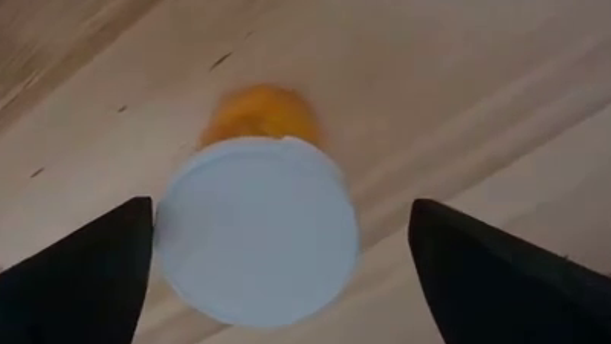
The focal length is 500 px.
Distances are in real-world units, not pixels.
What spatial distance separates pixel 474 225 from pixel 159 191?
0.113m

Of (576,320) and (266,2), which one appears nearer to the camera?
(576,320)

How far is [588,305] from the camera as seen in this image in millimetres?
69

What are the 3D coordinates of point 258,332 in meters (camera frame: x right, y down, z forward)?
(-0.019, 0.063, 0.200)

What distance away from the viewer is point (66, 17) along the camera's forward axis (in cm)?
14.6

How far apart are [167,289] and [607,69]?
16.9 centimetres

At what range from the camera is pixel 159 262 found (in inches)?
4.12

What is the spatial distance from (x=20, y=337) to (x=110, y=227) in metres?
0.034

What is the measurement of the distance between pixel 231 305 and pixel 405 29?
0.099 meters

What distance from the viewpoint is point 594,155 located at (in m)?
0.176

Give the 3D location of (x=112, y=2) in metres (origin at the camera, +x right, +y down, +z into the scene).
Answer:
(-0.060, -0.053, 0.146)

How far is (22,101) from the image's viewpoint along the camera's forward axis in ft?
0.513

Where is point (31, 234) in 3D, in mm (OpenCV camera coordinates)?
(-104, 24, 177)

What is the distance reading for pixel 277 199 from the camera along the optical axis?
0.327 ft

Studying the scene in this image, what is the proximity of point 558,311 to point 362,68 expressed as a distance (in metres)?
0.103

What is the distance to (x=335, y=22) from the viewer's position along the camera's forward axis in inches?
6.02

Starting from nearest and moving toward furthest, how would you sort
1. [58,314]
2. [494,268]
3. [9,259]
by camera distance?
[58,314], [494,268], [9,259]

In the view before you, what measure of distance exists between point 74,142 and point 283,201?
0.329 feet

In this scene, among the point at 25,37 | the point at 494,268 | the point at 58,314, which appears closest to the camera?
the point at 58,314

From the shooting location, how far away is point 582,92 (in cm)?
16.7

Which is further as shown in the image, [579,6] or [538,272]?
[579,6]

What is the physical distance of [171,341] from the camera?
200mm
